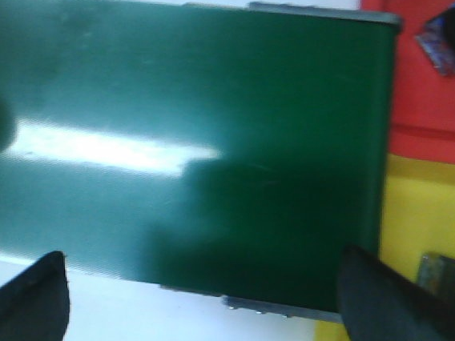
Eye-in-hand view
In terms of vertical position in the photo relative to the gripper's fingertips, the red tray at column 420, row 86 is further up.
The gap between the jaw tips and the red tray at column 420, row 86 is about 22 cm.
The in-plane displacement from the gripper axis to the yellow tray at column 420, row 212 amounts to 14 cm right and 5 cm down.
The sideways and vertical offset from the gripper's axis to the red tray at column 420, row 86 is 14 cm right and 3 cm up.
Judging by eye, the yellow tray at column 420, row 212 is 26 cm from the camera.
